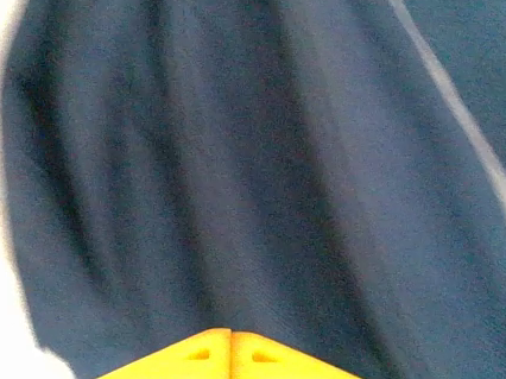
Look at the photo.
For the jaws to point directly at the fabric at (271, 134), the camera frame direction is up.
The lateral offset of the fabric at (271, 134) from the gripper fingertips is 15 millimetres right.
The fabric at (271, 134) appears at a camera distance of 178 millimetres.
